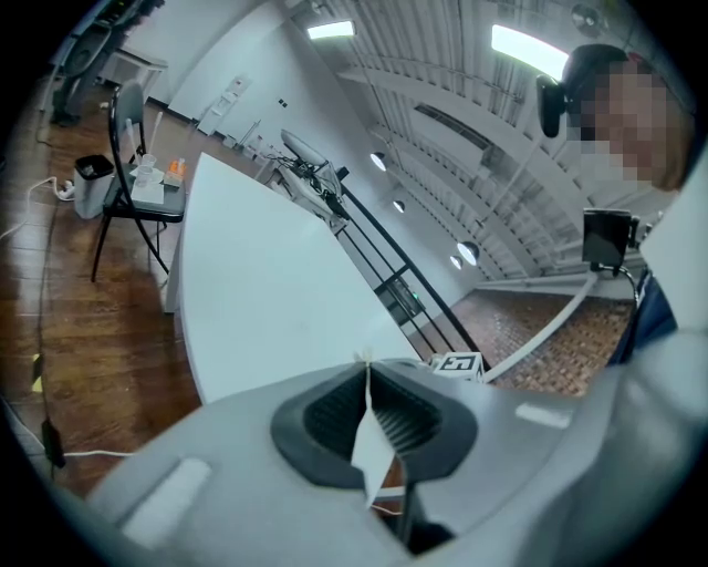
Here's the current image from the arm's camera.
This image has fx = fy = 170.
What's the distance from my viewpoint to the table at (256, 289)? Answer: 0.231 m.
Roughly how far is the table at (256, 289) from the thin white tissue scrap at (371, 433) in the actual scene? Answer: 0.294 m.
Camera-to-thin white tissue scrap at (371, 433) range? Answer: 0.217 m.
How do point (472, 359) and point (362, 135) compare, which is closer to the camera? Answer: Point (472, 359).
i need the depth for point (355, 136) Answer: 3.653 m.
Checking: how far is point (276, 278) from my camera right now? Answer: 0.285 m.
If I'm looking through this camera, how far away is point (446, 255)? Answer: 4.415 m.
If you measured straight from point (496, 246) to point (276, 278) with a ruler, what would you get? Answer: 4.771 m.
